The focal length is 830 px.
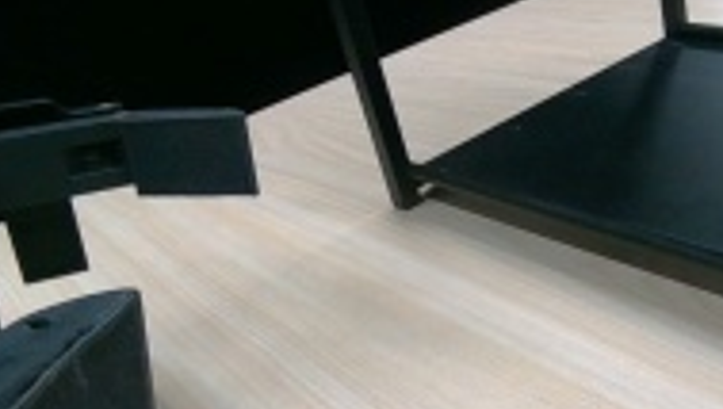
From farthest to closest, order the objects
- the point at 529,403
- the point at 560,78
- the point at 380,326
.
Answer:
the point at 560,78, the point at 380,326, the point at 529,403

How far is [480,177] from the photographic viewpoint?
0.372 metres

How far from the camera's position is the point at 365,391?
0.275 meters

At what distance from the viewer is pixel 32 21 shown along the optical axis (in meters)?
1.219

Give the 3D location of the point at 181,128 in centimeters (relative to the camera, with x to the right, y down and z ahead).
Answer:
(-4.6, -2.0, 22.9)

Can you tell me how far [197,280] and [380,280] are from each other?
0.095m

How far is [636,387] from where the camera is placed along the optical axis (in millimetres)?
235

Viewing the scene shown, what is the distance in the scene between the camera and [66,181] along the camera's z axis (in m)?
0.232

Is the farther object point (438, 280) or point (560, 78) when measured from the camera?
point (560, 78)

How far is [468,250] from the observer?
0.344 m

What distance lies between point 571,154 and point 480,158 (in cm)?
4.5

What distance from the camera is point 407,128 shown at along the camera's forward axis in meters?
0.498

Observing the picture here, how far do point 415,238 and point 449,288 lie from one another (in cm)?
5.0

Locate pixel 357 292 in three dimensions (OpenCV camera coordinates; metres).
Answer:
(-0.001, 0.036, 0.337)

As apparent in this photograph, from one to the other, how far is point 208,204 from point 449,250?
0.174 metres

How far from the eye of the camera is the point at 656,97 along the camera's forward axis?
40.9 centimetres

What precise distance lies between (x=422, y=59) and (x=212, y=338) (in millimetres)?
350

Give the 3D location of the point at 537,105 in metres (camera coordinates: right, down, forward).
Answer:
(0.095, -0.053, 0.443)

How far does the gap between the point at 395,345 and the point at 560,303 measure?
60mm

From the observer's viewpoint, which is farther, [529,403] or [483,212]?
[483,212]

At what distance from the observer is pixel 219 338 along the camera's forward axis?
335 mm

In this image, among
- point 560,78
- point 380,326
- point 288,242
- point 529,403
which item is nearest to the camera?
point 529,403

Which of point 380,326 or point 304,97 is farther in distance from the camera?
point 304,97
